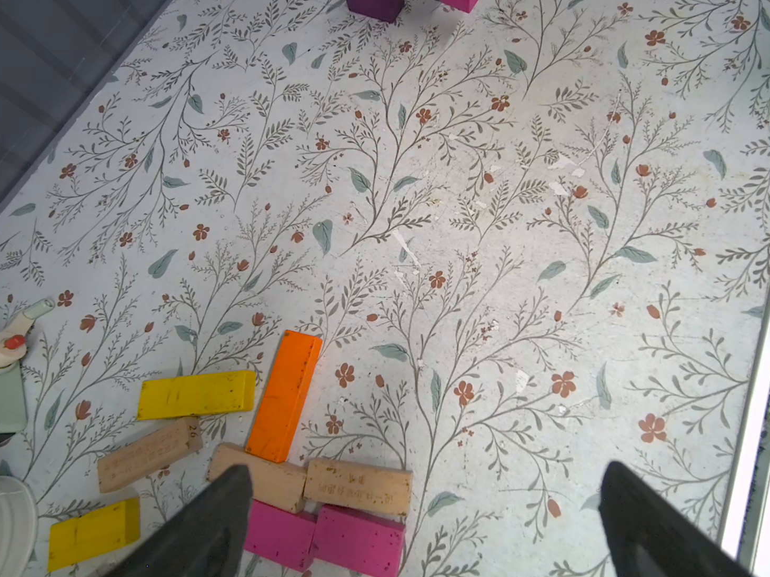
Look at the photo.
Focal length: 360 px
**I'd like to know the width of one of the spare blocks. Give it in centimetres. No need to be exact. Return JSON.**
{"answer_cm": 3}

